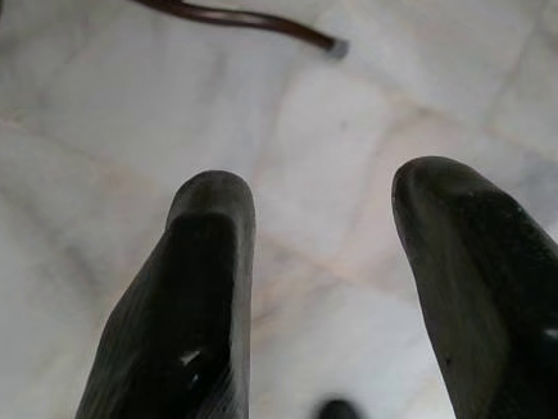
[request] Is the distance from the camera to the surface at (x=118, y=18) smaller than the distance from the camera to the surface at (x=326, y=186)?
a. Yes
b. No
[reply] b
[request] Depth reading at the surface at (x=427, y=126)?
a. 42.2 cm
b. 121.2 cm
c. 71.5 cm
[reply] c
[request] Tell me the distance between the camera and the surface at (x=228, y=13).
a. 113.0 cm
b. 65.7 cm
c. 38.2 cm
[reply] b
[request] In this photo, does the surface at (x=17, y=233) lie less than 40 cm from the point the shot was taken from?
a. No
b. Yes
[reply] a
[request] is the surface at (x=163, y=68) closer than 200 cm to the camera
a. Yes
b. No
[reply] a
